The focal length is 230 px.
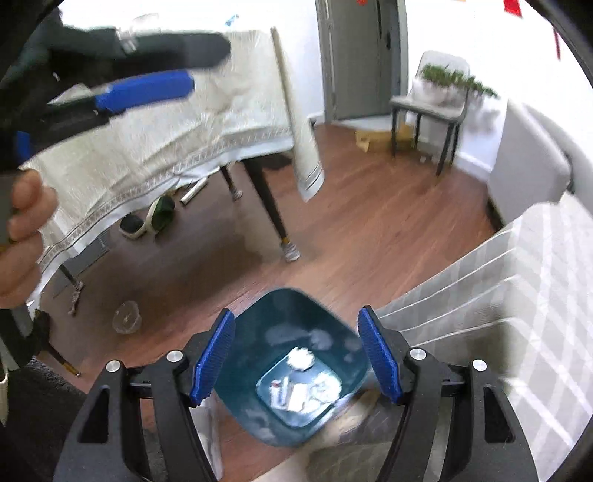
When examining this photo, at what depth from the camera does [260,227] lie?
969 mm

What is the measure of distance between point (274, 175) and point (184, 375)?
1.318 meters

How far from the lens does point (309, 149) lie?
48.0 centimetres

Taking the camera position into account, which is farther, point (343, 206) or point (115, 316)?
point (343, 206)

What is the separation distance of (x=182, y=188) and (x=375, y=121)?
1.930 meters

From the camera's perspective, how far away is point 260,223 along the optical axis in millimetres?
990

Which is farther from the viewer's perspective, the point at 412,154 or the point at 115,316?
the point at 412,154

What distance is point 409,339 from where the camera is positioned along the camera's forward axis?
24.1 cm

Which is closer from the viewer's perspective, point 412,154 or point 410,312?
point 410,312

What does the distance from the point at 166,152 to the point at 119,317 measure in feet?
2.447

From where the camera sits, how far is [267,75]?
342mm

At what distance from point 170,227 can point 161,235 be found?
0.069 meters

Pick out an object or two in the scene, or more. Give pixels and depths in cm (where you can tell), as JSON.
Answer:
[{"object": "teal trash bin", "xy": [296, 370], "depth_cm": 53.1}, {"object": "clear cup", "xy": [126, 315]}]

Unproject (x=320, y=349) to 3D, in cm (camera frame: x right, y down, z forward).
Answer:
(6.0, 24.6, 52.6)

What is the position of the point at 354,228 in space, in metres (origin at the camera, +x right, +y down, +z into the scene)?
(0.237, -0.088, 0.908)

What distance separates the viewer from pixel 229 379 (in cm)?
42.5

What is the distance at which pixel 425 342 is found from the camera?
184mm

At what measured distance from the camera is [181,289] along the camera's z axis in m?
0.780
